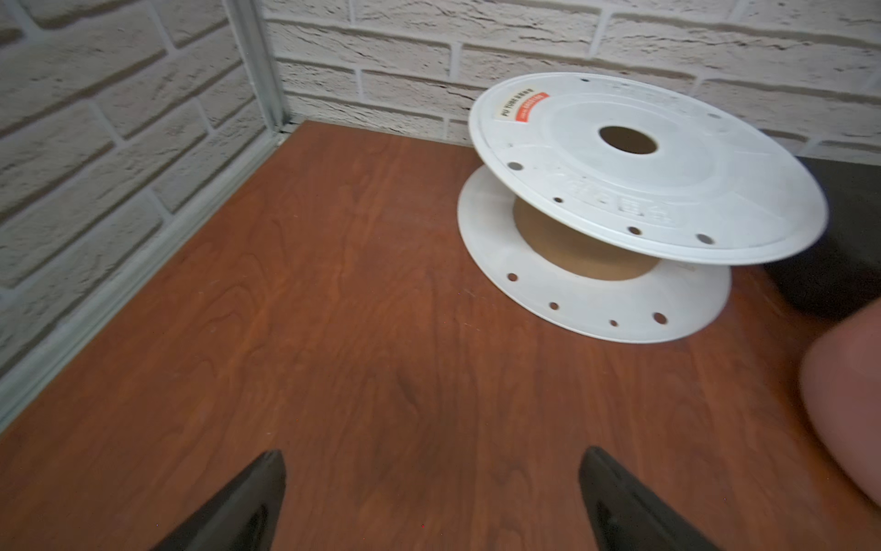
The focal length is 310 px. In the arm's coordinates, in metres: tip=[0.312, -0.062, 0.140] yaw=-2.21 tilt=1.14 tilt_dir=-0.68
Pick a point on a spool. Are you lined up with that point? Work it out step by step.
Spool: pixel (628, 190)
Spot straight below the gripper: (416, 504)
Offset right in the image ≈ 0.157 m
Offset up in the image ≈ 0.185 m
Image right, in the arm's axes = (cos(yaw), sin(yaw)) = (cos(-2.21), sin(-2.21)) = (-0.597, -0.803)
Image up, in the arm's axes = (-sin(yaw), cos(yaw)) = (0.803, -0.597)
Move = offset right * image right + offset up * image up = 0.157 * (-0.597, -0.803) + 0.185 * (0.803, -0.597) = (0.055, -0.237) m
Goal = tip + move = (0.312, -0.062) + (0.055, -0.237) = (0.367, -0.299) m
Length of the move = sqrt(0.055^2 + (-0.237)^2) = 0.243 m
Lined up (within 0.02 m)? 0.243 >= 0.02, so no
